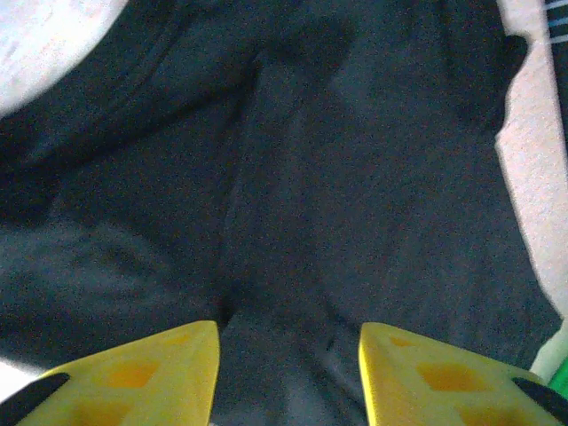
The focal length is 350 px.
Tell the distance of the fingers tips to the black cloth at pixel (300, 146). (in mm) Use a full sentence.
The gap between the jaw tips and the black cloth at pixel (300, 146) is about 160 mm.
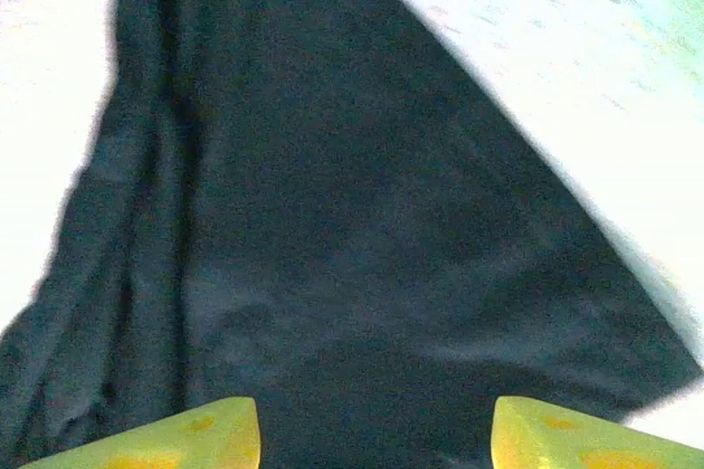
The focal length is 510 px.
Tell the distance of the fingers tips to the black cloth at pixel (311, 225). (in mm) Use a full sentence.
The gap between the jaw tips and the black cloth at pixel (311, 225) is about 183 mm.
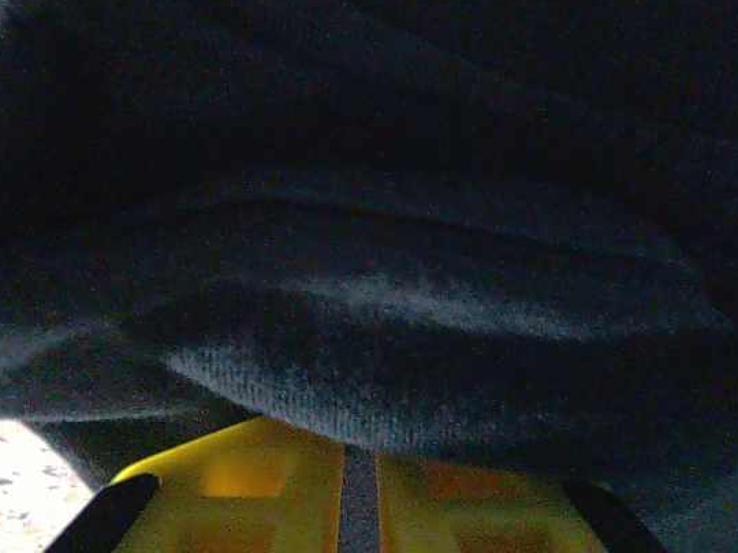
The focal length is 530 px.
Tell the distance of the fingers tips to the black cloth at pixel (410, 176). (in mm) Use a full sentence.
The gap between the jaw tips and the black cloth at pixel (410, 176) is about 47 mm.
